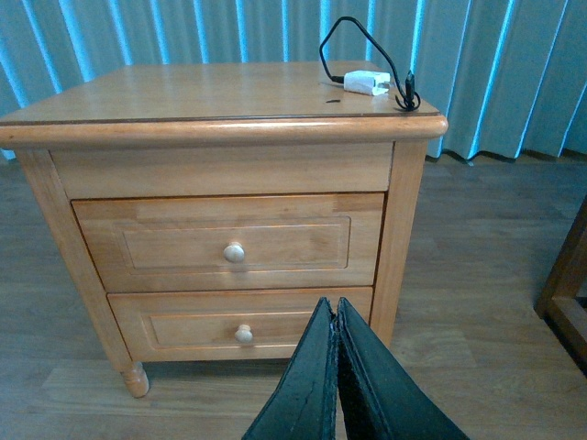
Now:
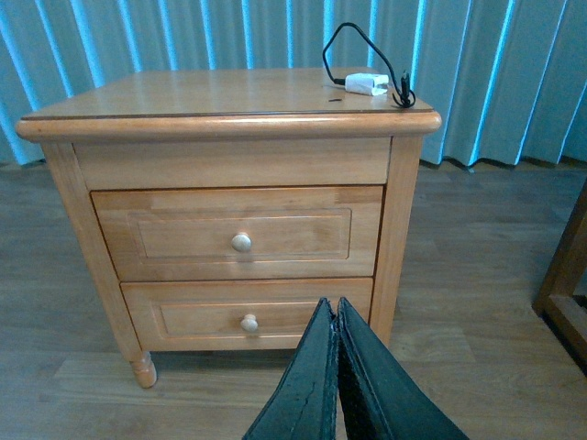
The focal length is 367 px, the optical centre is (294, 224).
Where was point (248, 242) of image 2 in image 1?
[240, 252]
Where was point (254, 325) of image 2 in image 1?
[249, 336]
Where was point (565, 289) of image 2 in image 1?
[568, 290]
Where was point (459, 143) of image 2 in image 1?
[459, 136]
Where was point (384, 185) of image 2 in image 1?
[386, 192]
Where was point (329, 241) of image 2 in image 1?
[327, 250]
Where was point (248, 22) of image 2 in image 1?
[241, 11]
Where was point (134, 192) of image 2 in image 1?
[118, 200]
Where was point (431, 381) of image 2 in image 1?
[431, 388]
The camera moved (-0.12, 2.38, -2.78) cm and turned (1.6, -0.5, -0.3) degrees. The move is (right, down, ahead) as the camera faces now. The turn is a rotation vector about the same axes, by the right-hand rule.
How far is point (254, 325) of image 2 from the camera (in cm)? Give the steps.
In image 1: (249, 336)
Lens distortion: small
Corrected for the turn = (249, 336) rotated by (-1.6, 0.5, 0.3) degrees = (251, 347)
Shift in y = 347 - 325 = 22 px
Pixels from centre = 347 - 224 = 123 px
Depth = (focal length · move down - pixels from centre · move ahead) / shift = (367 · 2.38 - 123 · (-2.78)) / 22 = (873.46 - (-341.94)) / 22 = 1215.4 / 22 = 55.2 cm
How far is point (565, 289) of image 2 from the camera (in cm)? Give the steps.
In image 1: (568, 290)
Lens distortion: small
Corrected for the turn = (568, 290) rotated by (-1.6, 0.5, 0.3) degrees = (574, 303)
Shift in y = 303 - 289 = 14 px
Pixels from centre = 303 - 224 = 79 px
Depth = (focal length · move down - pixels from centre · move ahead) / shift = (367 · 2.38 - 79 · (-2.78)) / 14 = (873.46 - (-219.62)) / 14 = 1093.08 / 14 = 78.1 cm
